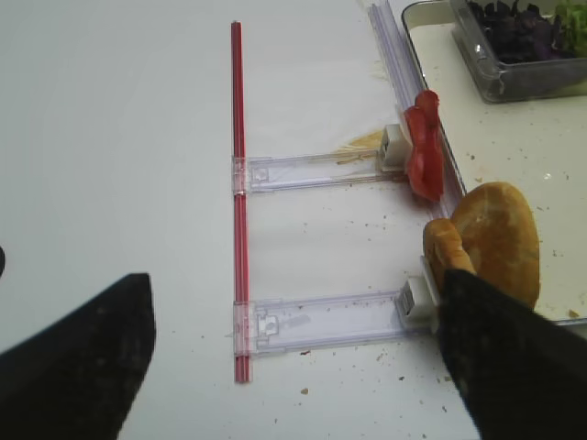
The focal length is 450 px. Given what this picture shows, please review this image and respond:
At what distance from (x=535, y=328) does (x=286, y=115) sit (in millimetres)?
382

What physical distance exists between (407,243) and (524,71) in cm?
19.6

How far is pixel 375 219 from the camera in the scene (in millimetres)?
379

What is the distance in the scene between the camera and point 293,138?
431 millimetres

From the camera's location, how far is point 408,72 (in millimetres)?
473

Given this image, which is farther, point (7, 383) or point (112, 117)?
point (112, 117)

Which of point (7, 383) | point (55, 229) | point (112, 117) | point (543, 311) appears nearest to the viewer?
point (7, 383)

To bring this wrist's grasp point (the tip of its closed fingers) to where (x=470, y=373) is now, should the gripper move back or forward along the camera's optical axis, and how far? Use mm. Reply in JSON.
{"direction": "back", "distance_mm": 18}

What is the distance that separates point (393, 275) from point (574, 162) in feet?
0.653

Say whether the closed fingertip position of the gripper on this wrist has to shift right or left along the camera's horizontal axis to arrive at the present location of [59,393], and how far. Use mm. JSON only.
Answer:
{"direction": "left", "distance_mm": 40}

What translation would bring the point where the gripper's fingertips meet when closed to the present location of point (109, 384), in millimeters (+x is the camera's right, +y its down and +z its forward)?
(-40, 11, -26)

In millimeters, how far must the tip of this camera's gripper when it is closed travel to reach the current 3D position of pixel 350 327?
222

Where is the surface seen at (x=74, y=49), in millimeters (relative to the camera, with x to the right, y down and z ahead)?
(-251, -170, 518)

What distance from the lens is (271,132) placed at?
0.437m

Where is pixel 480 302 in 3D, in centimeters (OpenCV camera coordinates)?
(4.0, 2.2, 9.7)

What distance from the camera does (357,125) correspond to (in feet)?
1.434

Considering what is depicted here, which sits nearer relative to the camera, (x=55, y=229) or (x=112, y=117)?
(x=55, y=229)

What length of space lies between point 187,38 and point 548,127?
1.286 ft

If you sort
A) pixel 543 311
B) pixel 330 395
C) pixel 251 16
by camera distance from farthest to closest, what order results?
pixel 251 16
pixel 543 311
pixel 330 395

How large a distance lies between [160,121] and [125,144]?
0.041 metres

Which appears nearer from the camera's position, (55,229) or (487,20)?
(55,229)

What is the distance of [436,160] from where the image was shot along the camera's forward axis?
0.344 meters

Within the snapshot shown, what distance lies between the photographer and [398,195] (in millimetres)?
390

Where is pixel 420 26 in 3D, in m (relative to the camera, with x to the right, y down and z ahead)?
(0.143, -0.196, 0.512)

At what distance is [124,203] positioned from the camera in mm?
398

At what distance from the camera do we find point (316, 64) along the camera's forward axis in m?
0.487

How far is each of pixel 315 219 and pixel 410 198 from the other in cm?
8.5
